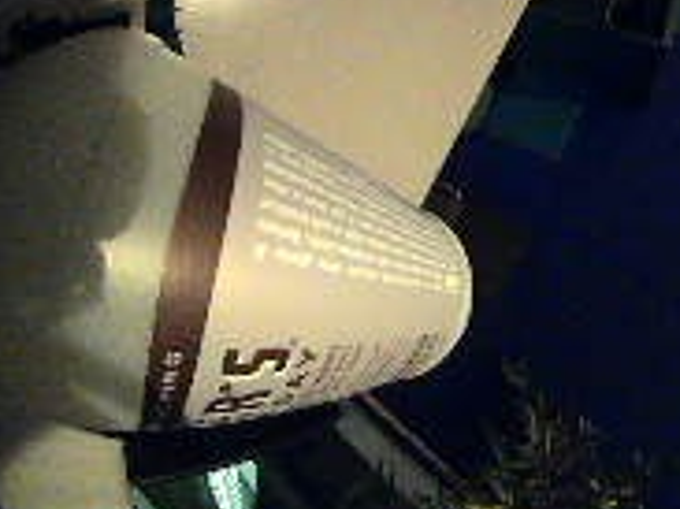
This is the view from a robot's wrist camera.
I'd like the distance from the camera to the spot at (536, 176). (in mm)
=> About 1045 mm.
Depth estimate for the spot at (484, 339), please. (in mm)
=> About 1329 mm.
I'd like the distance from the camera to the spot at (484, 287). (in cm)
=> About 128.5 cm.
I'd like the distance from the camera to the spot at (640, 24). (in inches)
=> About 14.2 in.
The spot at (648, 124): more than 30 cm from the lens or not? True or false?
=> True.
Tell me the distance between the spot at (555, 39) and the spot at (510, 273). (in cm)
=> About 103.8 cm.
